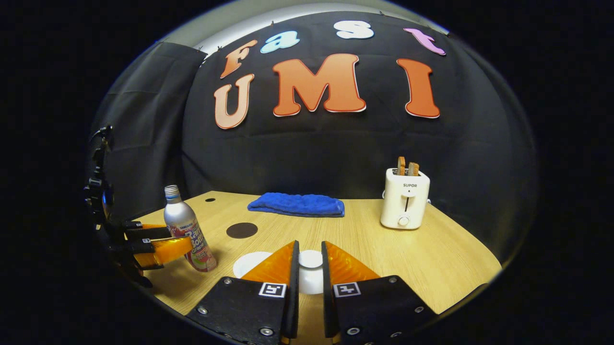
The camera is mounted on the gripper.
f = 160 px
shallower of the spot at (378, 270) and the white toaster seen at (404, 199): the spot at (378, 270)
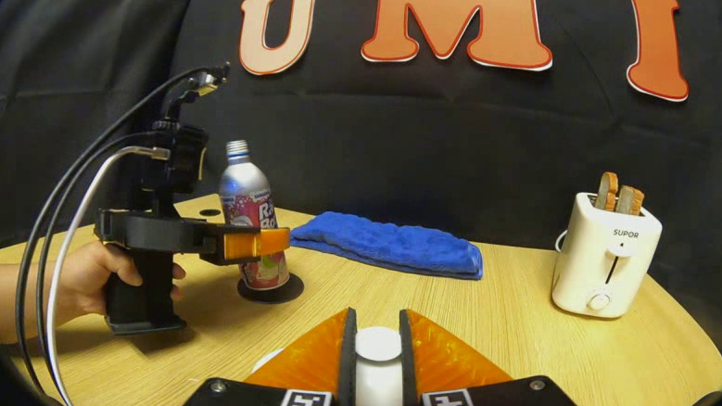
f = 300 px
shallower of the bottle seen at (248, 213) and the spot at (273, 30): the bottle seen at (248, 213)
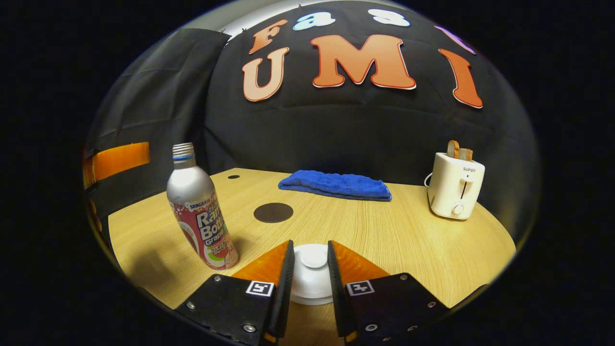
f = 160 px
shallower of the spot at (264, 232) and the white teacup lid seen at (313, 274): the white teacup lid seen at (313, 274)
